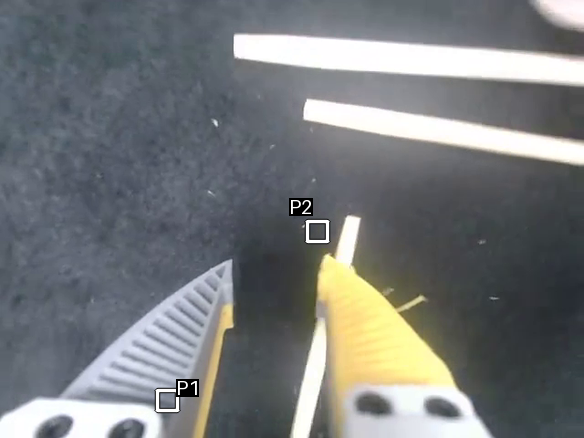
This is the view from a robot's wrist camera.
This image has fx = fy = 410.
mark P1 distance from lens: 7.8 cm
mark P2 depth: 13.2 cm
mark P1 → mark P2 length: 6.9 cm
